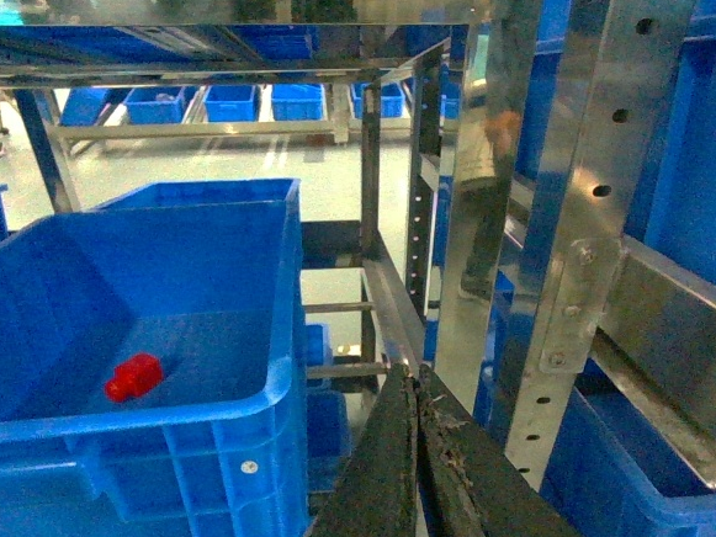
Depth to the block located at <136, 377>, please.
around 54.0 cm

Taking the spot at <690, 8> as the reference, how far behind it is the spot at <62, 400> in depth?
around 27.6 cm

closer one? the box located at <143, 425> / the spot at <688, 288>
the box located at <143, 425>

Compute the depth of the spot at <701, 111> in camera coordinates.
around 31.0 cm

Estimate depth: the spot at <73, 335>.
around 66.5 cm

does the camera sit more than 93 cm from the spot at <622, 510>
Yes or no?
no

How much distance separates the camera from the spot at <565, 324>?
around 39.4 cm

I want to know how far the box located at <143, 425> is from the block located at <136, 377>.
around 32.0 cm

